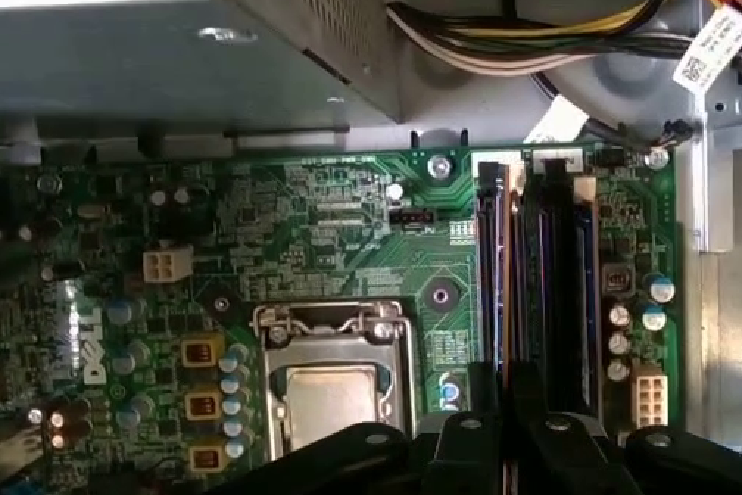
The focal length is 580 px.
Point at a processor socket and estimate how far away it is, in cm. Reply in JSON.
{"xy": [340, 361], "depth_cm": 19.5}
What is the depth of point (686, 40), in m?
0.187
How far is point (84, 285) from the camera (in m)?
0.198
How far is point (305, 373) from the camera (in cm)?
19.5
